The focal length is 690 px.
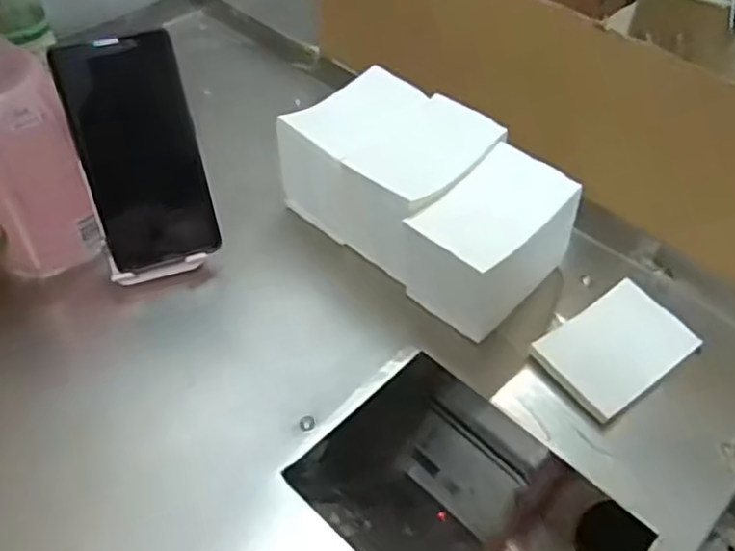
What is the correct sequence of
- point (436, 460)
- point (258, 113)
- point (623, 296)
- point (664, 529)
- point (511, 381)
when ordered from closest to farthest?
point (664, 529) → point (511, 381) → point (623, 296) → point (436, 460) → point (258, 113)

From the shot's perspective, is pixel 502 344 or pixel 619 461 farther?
pixel 502 344

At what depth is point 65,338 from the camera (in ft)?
1.67

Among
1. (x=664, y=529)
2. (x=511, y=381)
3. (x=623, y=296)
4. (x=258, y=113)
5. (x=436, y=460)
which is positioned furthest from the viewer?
(x=258, y=113)

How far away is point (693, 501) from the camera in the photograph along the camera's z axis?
1.339 ft

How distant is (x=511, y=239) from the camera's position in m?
0.42

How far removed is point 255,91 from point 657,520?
50.7 cm

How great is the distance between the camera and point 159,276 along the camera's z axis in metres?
0.51

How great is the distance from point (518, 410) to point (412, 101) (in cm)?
23.3

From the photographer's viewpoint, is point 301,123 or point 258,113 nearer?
point 301,123

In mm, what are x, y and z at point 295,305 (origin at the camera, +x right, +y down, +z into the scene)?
(-54, 22, 521)

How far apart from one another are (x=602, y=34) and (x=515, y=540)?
36.3cm

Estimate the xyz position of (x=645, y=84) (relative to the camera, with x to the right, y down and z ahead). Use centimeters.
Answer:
(18.2, -12.5, 44.2)

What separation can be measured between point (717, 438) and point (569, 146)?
0.706 ft

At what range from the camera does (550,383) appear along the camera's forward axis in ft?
1.48

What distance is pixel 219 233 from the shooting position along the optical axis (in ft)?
1.67

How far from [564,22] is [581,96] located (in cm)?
5.2

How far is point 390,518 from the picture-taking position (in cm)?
51.6

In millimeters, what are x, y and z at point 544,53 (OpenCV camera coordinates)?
(125, -157, 477)

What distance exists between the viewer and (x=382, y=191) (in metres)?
0.45

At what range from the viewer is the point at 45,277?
52.4 centimetres

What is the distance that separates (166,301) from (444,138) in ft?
0.79
